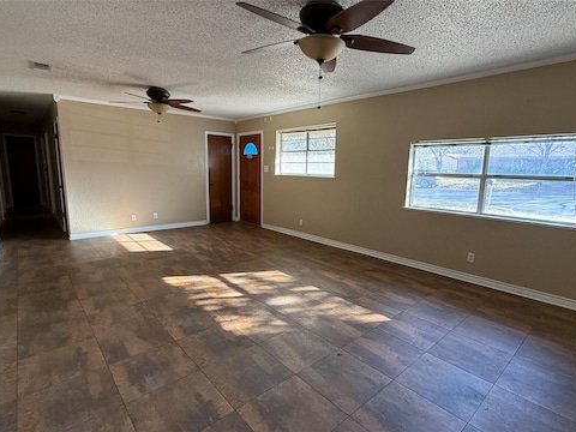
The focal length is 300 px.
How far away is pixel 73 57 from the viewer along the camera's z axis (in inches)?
129

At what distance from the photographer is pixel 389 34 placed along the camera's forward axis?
2.50 metres

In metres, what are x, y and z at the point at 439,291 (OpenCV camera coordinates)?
(1.79, 0.88, 3.42)

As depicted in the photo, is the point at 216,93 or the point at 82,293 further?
the point at 216,93

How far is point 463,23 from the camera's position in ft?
7.45

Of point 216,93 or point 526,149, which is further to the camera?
point 216,93

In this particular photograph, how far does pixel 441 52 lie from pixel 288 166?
3.85 meters

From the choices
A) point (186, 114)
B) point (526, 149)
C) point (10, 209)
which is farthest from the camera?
point (10, 209)

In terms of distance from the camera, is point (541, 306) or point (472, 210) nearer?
point (541, 306)

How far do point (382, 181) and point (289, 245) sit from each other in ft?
6.51

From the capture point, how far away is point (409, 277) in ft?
12.6

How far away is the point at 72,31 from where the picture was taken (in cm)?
265

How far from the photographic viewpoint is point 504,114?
3255mm

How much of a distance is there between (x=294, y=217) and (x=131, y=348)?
417cm

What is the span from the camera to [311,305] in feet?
10.1

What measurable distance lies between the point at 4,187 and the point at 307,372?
34.6 ft

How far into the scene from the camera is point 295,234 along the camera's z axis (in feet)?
20.2

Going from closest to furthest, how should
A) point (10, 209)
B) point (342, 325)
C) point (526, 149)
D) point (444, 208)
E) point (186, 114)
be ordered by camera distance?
point (342, 325) → point (526, 149) → point (444, 208) → point (186, 114) → point (10, 209)

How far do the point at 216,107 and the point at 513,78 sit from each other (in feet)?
15.5

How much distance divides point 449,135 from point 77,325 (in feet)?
14.7

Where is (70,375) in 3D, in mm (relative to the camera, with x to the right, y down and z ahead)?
(-1443, 1059, 2070)

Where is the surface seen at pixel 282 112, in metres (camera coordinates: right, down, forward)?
(-0.09, -2.12, 6.13)

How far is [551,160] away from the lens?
3.03m
